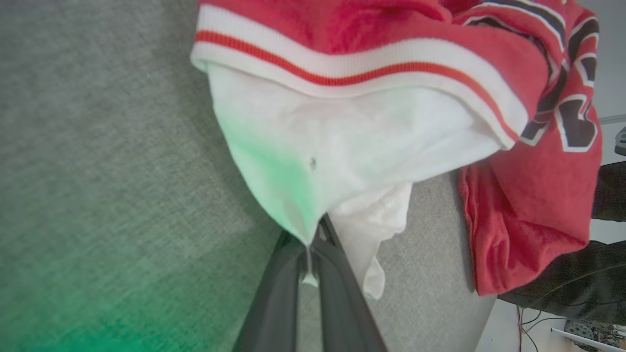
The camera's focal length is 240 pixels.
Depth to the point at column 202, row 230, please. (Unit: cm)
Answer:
7.8 cm.
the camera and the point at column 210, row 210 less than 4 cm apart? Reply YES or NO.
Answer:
NO.
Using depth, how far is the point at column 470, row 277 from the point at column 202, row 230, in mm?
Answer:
197 mm.
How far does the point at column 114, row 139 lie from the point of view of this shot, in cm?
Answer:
6.7 cm.
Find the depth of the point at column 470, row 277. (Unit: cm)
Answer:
17.9 cm.
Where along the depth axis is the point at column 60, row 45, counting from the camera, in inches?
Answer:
2.4 in.
